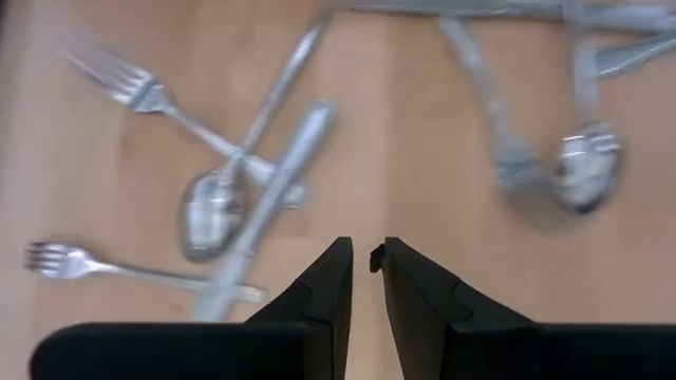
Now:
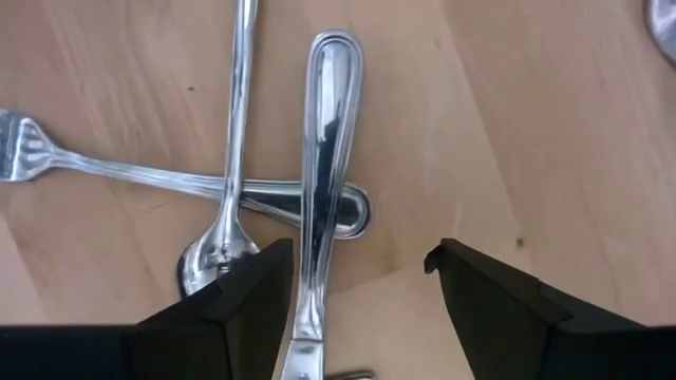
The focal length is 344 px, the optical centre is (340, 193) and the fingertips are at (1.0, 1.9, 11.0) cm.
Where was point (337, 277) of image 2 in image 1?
[273, 228]
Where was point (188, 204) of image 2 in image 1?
[214, 155]
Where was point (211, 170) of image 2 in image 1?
[234, 142]
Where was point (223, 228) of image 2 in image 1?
[224, 174]
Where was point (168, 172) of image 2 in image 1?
[213, 134]
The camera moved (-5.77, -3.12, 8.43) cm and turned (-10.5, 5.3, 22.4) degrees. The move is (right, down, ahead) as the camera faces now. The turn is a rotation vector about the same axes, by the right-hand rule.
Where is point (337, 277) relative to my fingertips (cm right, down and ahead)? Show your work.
Match in image 1: (273, 228)
Lens distortion: small
Without the rotation = (273, 228) rotated by (10.5, -5.3, -22.4) degrees = (247, 196)
Disparity in x = 247 − 337 = -90 px
Pixels from centre = 247 − 340 = -93 px
Depth = (focal length × move right − pixels from centre × move ahead) ÷ disparity = (344 × (-5.77) − (-93) × 8.43) ÷ (-90) = (-1984.88 − (-783.99)) ÷ (-90) = -1200.89 ÷ (-90) = 13.3 cm
Right of the camera = (x − centre x) × depth ÷ focal length = (337 − 340) × 13.3 ÷ 344 = -0.1 cm
Down from the camera = (y − centre y) × depth ÷ focal length = (277 − 193) × 13.3 ÷ 344 = 3.2 cm
Offset = (right, down, depth) − fingertips = (-0.1, 3.2, 13.3) − (1.0, 1.9, 11.0) = (-1.1, 1.3, 2.3) cm
Would the fingertips close on that exact spot? no
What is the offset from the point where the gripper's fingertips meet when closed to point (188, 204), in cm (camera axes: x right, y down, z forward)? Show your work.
Match in image 1: (214, 155)
Lens distortion: small
Without the rotation = (214, 155) rotated by (10.5, -5.3, -22.4) degrees = (156, 150)
Disparity in y = 150 − 204 = -54 px
Pixels from centre = 150 − 193 = -43 px
Depth = (focal length × move down − pixels from centre × move ahead) ÷ disparity = (344 × (-3.12) − (-43) × 8.43) ÷ (-54) = (-1073.28 − (-362.49)) ÷ (-54) = -710.79 ÷ (-54) = 13.2 cm
Right of the camera = (x − centre x) × depth ÷ focal length = (188 − 340) × 13.2 ÷ 344 = -5.8 cm
Down from the camera = (y − centre y) × depth ÷ focal length = (204 − 193) × 13.2 ÷ 344 = 0.4 cm
Offset = (right, down, depth) − fingertips = (-5.8, 0.4, 13.2) − (1.0, 1.9, 11.0) = (-6.8, -1.5, 2.2) cm
Would the fingertips close on that exact spot? no
